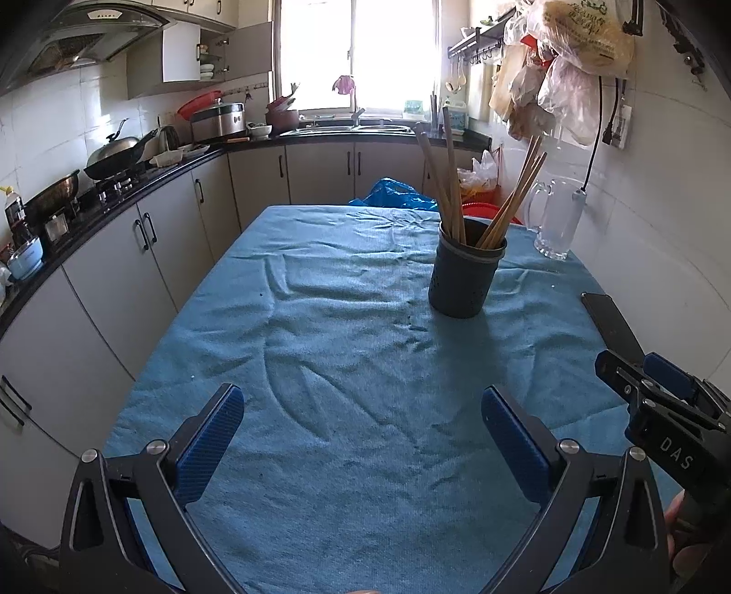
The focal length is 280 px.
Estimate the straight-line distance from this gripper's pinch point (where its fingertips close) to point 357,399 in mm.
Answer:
129

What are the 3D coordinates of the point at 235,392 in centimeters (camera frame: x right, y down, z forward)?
(-5.3, 3.7, 10.4)

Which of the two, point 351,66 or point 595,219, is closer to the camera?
point 595,219

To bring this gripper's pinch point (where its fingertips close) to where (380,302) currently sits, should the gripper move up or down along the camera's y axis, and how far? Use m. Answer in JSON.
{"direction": "up", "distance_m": 0.037}

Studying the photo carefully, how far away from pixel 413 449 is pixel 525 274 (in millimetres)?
349

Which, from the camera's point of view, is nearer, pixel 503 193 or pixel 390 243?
pixel 390 243

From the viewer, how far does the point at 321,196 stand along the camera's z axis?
1.459m

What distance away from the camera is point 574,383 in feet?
0.828

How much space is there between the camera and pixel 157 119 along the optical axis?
1.107m

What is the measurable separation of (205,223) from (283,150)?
55.7 cm

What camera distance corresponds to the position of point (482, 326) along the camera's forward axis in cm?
32.5

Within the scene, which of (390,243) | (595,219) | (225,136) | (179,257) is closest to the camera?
(390,243)

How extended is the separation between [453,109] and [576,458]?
192.4cm

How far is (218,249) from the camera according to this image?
1.372 m

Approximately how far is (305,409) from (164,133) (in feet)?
6.085

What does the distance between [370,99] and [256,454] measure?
207.7cm

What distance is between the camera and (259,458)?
0.645 feet

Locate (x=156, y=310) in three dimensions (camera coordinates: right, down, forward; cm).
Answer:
(-83.3, 2.3, 91.1)

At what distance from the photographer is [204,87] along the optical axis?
4.427ft

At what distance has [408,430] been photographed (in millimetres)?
225

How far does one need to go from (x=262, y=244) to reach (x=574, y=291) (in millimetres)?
558

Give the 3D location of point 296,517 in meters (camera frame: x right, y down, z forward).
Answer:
(-0.050, 0.159, 0.161)

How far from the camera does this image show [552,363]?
10.88 inches

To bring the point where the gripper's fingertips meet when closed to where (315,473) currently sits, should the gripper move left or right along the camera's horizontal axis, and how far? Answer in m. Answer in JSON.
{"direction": "left", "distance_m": 0.038}

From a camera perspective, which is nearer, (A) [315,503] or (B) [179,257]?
(A) [315,503]

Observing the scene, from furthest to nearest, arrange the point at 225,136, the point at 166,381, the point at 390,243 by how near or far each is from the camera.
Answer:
the point at 225,136, the point at 390,243, the point at 166,381

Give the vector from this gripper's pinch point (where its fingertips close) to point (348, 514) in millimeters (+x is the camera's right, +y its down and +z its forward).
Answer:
(-11, 122, 36)
